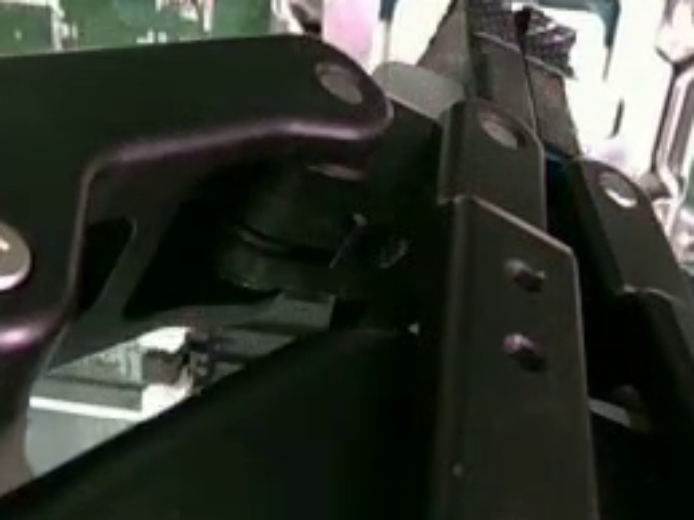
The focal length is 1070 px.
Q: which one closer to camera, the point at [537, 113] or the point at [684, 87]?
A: The point at [537, 113]
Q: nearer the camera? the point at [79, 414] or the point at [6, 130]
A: The point at [6, 130]
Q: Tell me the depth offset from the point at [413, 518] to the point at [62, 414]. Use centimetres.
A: Approx. 18.8 centimetres
